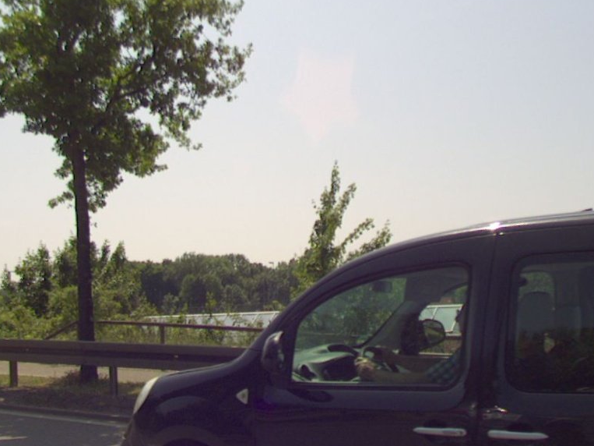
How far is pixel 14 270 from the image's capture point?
2208cm

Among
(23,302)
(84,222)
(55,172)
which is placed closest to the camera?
(84,222)

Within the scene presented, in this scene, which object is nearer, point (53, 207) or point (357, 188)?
point (53, 207)

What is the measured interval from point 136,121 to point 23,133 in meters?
1.75

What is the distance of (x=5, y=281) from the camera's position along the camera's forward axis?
72.8 ft

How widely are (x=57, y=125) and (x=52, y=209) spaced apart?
180 cm

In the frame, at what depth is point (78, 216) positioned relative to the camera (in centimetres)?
1122

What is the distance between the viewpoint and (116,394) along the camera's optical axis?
32.3ft

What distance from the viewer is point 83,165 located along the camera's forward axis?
1130cm

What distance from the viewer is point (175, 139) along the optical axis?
12.5 metres

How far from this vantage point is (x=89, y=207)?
11.5 m

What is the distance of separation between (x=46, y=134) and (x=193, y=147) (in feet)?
7.55

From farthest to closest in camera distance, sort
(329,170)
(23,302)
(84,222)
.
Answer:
(23,302)
(329,170)
(84,222)

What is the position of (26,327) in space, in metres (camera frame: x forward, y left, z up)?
(18.68, 6.71, -2.49)

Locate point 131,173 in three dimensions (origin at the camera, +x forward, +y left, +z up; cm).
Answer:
(1377, 297, 85)

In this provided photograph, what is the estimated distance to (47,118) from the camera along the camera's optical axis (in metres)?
12.0

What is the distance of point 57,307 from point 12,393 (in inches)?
344

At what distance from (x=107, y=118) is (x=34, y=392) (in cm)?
393

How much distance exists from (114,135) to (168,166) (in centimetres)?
157

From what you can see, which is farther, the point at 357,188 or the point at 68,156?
the point at 357,188

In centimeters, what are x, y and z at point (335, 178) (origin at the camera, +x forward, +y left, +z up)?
(1402, -66, 75)

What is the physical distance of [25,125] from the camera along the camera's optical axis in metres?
11.8

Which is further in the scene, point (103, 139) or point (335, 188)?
point (335, 188)
